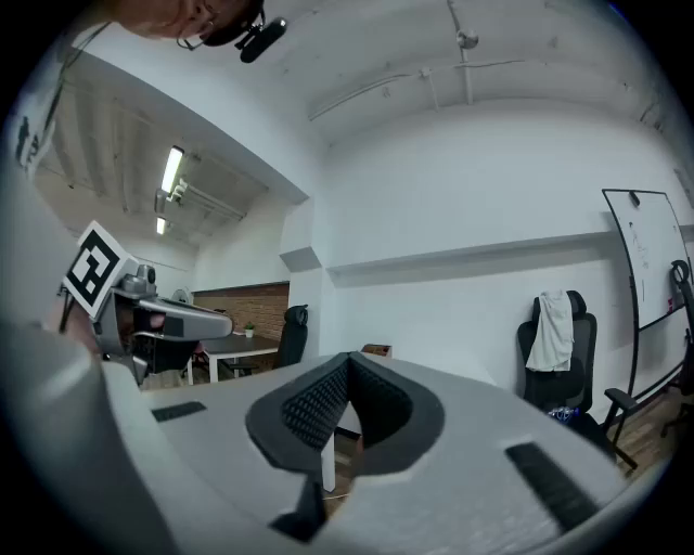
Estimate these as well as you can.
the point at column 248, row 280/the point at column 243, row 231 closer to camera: The point at column 248, row 280
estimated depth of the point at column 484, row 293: 3.0 ft
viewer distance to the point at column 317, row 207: 4.7 ft
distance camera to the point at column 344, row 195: 4.8 ft
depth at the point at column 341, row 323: 4.5 ft
